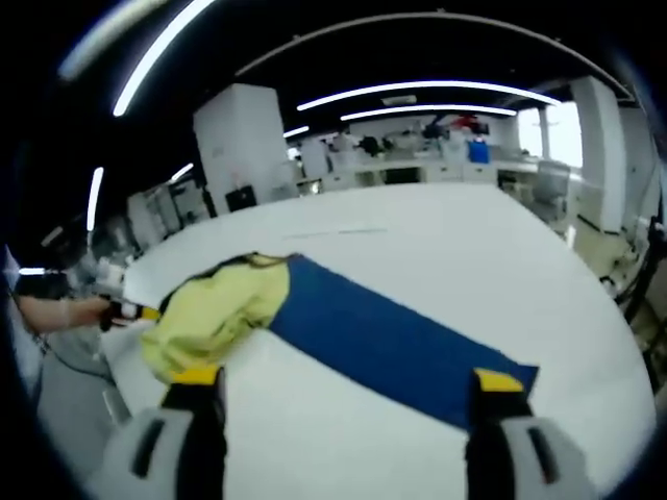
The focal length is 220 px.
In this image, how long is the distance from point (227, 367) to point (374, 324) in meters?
0.191

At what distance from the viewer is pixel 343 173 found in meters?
2.294

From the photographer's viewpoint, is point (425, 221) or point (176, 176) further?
point (176, 176)

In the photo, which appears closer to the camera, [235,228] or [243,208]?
[235,228]

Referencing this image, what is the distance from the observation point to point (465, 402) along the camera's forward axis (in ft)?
0.462

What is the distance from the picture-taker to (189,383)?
0.243 feet

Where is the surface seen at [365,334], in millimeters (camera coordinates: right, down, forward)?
(25, 75, 242)

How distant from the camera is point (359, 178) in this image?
7.920ft

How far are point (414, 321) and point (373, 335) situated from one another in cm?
5.1

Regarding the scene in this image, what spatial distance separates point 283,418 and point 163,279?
27.55 inches

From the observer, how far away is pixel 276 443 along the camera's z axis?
13.9 cm

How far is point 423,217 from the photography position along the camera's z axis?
21.48 inches

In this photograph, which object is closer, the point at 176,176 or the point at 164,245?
the point at 164,245

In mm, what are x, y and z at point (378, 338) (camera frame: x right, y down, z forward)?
(39, 76, 233)

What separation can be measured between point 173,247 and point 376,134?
6.168 m

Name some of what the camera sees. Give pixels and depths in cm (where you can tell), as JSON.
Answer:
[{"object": "blue template", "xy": [386, 339], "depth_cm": 23.0}, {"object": "garment", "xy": [214, 313], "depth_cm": 26.6}, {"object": "table", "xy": [542, 271]}]

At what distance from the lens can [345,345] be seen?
0.763ft

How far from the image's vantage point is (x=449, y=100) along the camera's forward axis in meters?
4.321
